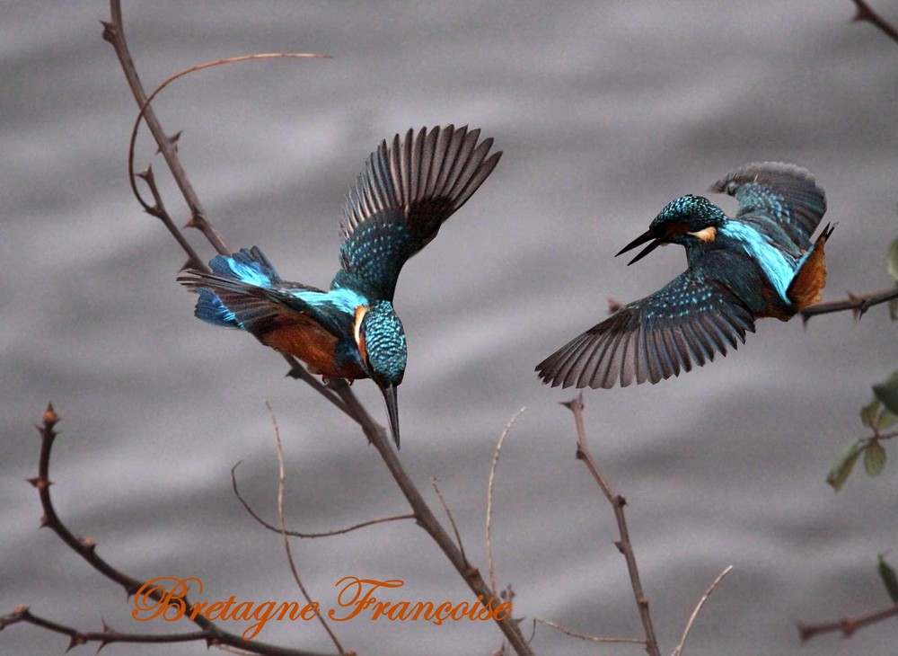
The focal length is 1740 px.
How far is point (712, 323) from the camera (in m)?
0.92
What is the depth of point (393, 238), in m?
0.99
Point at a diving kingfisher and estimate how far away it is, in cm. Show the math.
Location: (364, 270)
Edge pixels: (269, 346), (490, 138)
Apparent size = sqrt((490 - 269)**2 + (346 - 138)**2) = 303 px
Real size ~ 16.5 cm
Distance = focal length * real size / apparent size = 1740 * 16.5 / 303 = 94.8 cm
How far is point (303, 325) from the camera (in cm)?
92.4
